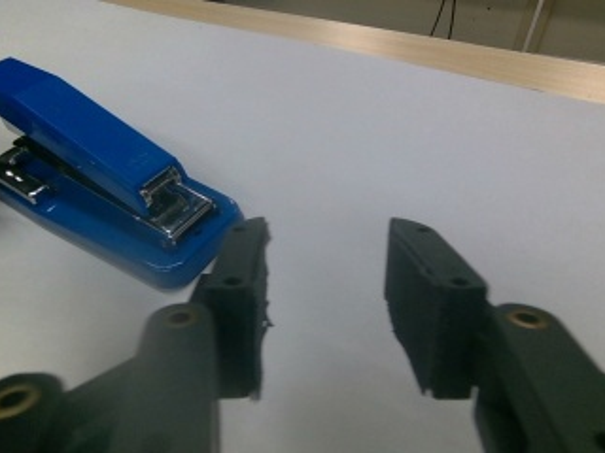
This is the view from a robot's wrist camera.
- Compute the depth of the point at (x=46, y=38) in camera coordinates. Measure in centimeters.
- About 35.7 centimeters.
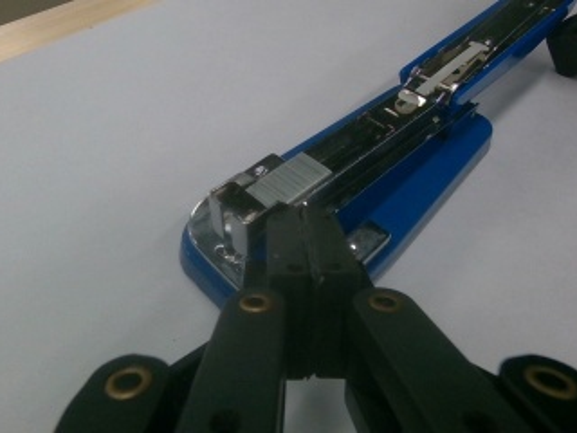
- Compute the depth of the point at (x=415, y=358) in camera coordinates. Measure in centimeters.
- About 5.9 centimeters.
